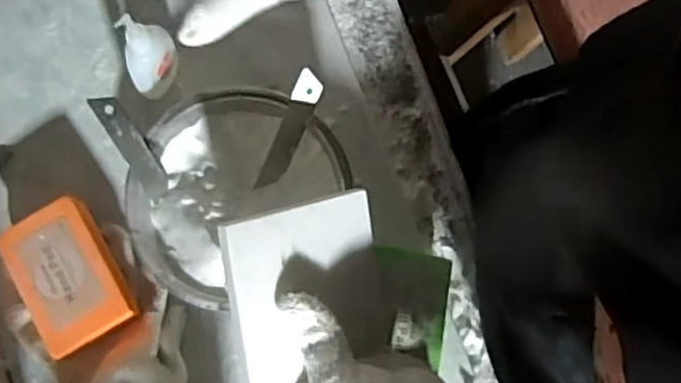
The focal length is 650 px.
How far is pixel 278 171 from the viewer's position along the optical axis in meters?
0.45

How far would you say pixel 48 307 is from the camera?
412 millimetres

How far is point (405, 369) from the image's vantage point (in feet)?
1.24

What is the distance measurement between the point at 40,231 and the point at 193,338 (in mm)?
127

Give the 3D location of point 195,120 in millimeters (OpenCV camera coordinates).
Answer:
(-102, -50, 449)

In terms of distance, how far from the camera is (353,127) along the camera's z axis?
0.49 metres

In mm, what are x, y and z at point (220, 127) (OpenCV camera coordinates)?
(-86, -46, 457)

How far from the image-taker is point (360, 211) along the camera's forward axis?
1.304 ft

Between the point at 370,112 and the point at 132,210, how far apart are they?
0.19m

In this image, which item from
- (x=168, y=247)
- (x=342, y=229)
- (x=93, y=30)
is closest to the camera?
(x=342, y=229)

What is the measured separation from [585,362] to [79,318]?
0.978 feet

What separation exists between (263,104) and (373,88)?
0.09m

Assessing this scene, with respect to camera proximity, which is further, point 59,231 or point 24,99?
point 24,99

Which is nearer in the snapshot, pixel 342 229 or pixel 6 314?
pixel 342 229

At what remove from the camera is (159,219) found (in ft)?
1.44

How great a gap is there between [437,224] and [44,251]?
0.910 ft

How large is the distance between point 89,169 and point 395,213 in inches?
8.98

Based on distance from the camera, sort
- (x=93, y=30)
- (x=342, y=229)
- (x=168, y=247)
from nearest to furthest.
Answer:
(x=342, y=229), (x=168, y=247), (x=93, y=30)

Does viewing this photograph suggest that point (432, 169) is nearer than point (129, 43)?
No

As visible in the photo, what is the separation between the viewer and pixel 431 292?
1.431ft

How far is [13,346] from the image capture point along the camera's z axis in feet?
1.43

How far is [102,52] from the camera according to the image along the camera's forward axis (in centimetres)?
48.0

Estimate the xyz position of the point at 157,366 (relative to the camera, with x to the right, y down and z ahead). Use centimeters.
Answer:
(-11.8, 11.3, 41.4)
